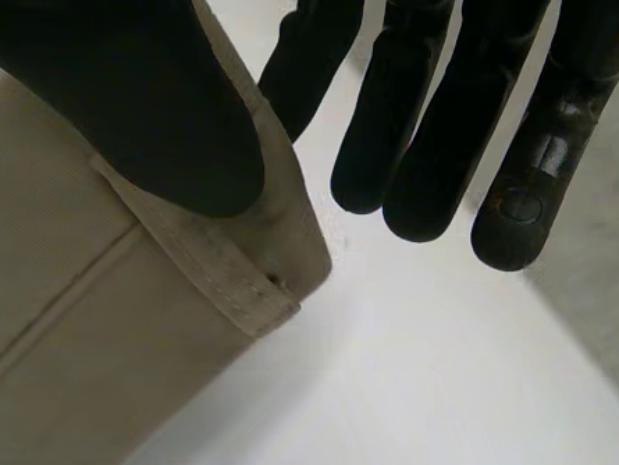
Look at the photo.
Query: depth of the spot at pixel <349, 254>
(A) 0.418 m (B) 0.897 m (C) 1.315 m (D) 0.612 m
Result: A
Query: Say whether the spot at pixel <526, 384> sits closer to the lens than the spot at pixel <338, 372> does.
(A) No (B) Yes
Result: A
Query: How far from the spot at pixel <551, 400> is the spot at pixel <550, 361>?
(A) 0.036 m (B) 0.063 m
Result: B
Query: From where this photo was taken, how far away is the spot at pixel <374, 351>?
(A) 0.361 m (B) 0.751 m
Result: A
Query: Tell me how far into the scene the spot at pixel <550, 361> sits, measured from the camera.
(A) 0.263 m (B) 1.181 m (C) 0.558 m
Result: C
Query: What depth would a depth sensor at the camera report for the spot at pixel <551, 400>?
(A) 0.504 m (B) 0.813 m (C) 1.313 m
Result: A
